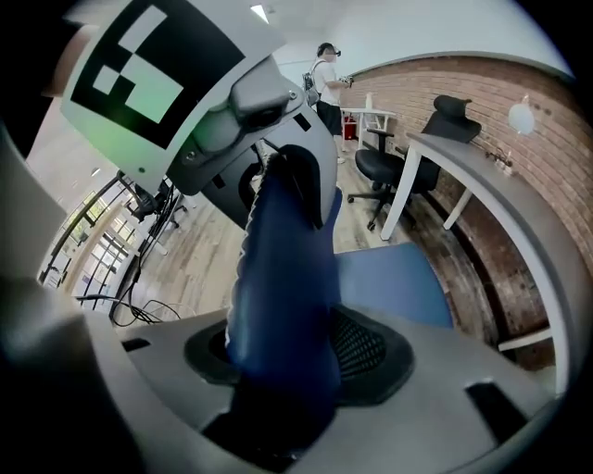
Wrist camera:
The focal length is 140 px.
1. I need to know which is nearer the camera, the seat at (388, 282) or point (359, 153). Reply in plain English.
Of the seat at (388, 282) and point (359, 153), the shallower in depth is the seat at (388, 282).
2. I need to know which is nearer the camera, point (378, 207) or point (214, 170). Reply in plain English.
Of point (378, 207) and point (214, 170), the shallower in depth is point (214, 170).
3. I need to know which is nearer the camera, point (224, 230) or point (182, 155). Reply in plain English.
Of point (224, 230) and point (182, 155), the shallower in depth is point (182, 155).
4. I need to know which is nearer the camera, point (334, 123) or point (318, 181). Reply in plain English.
Of point (334, 123) and point (318, 181), the shallower in depth is point (318, 181).
